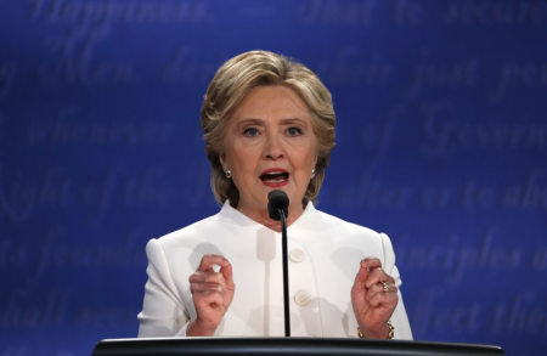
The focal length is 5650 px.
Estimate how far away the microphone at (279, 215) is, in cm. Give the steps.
Edges: (282, 191), (285, 336)
Physical span across the view ≈ 19.0 cm
Apparent span = √((285 - 282)² + (336 - 191)²) = 145 px
Depth = focal length × physical span / apparent span = 5650 × 19.0 / 145 = 740.3 cm
